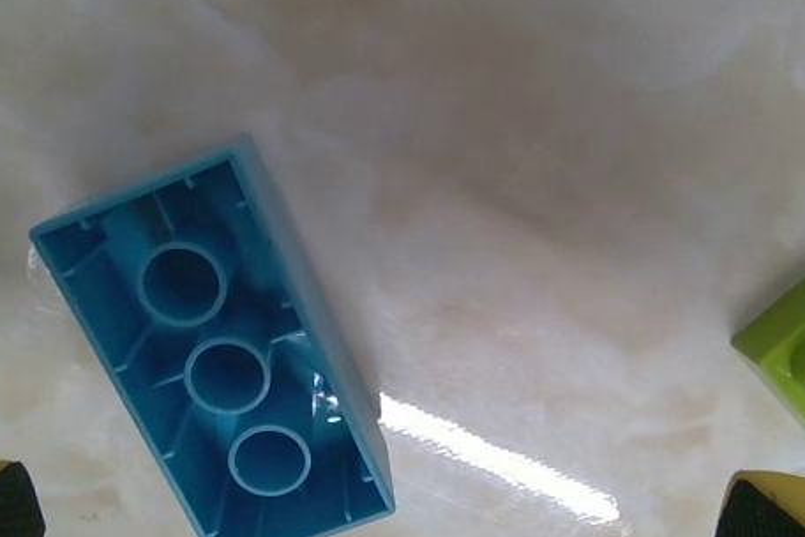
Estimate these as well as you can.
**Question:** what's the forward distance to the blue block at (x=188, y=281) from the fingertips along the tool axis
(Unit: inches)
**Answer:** 1.0 inches

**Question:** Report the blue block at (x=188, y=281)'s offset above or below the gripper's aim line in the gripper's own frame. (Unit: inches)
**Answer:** up: 0.8 inches

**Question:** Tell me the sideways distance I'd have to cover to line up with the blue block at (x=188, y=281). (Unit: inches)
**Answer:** left: 1.1 inches

